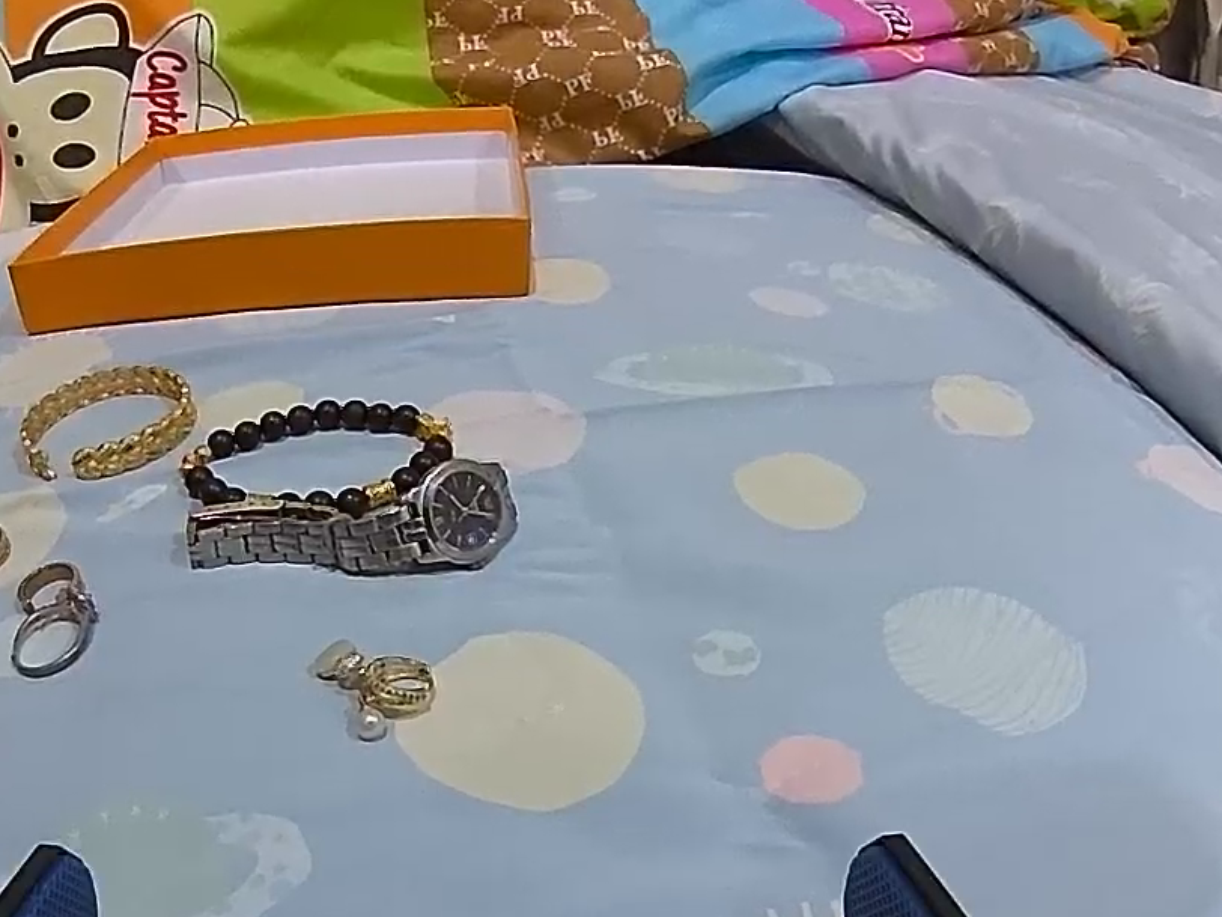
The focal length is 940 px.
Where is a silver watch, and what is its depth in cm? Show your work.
Position in the image: (453, 518)
Opposite edges: (186, 534), (515, 510)
Apparent size = √((515 − 186)² + (534 − 510)²) = 330 px
Real size ≈ 8.2 cm
Depth = focal length × real size / apparent size = 940 × 8.2 / 330 = 23.4 cm
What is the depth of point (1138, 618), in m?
0.191
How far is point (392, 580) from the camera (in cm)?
21.5
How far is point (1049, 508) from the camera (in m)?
0.225
